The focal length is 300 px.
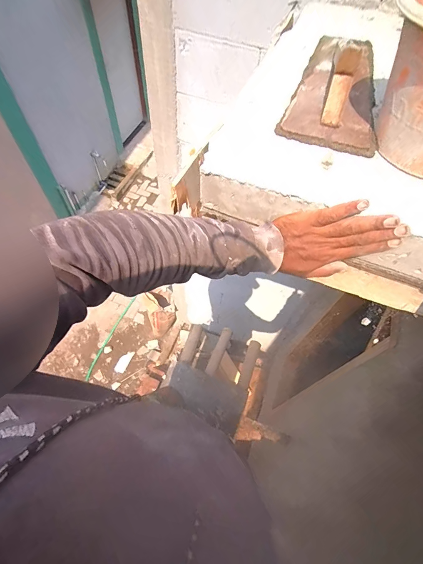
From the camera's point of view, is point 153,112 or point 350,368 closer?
point 350,368

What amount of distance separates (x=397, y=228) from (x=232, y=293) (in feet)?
6.77

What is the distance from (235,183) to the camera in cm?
44.6

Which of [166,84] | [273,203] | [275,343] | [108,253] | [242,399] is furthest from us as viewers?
[275,343]

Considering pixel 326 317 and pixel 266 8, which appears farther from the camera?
pixel 326 317

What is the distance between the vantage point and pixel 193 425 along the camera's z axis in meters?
0.40

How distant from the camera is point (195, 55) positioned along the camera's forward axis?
106.7 cm

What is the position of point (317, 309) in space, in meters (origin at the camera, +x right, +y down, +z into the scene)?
(0.787, 0.203, 2.229)

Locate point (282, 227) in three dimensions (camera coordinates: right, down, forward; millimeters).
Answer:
(106, -80, 444)

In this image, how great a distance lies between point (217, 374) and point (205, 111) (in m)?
1.18

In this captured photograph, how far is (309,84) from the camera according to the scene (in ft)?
1.85

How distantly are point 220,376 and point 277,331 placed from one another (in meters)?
1.35

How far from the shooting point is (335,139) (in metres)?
0.48

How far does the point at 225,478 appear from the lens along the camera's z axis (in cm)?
33.6

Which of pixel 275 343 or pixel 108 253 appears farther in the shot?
pixel 275 343

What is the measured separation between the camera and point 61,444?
21.3cm

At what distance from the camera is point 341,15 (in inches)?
32.45

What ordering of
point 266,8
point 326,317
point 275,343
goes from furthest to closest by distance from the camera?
point 275,343, point 326,317, point 266,8

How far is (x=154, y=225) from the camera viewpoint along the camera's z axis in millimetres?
370

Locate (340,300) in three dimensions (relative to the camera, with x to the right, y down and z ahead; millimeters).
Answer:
(689, 97, 1603)

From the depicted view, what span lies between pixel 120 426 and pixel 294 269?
1.058ft

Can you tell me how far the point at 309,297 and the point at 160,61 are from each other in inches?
67.42

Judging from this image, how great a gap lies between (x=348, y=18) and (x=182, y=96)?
2.048 ft
